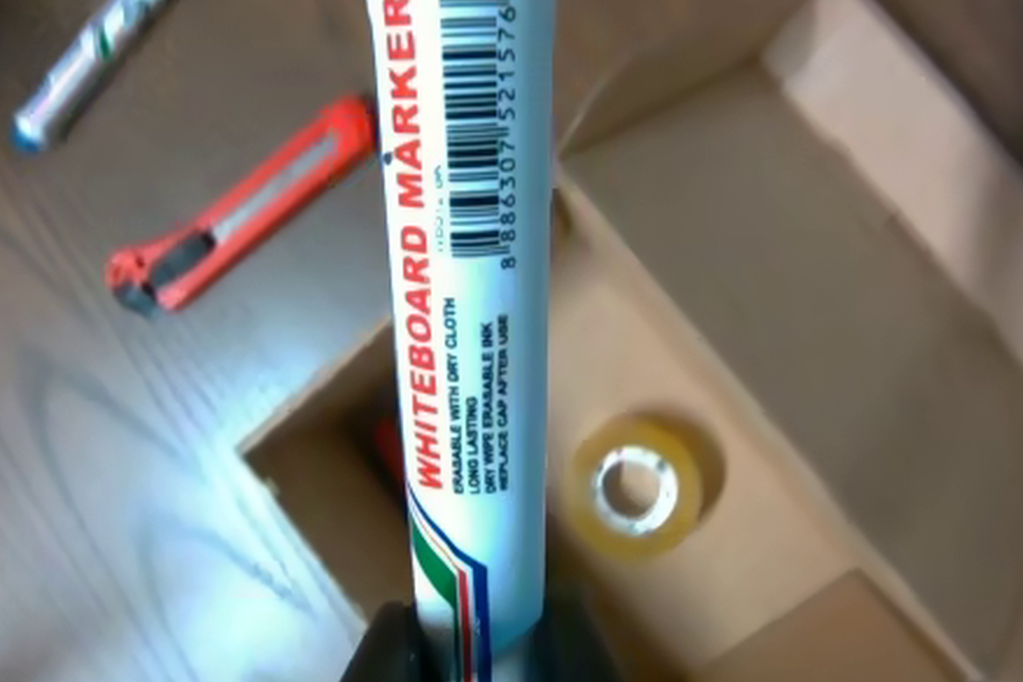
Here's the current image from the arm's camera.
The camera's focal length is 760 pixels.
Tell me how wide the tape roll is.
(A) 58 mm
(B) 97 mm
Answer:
A
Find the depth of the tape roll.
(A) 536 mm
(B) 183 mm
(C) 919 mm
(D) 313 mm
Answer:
D
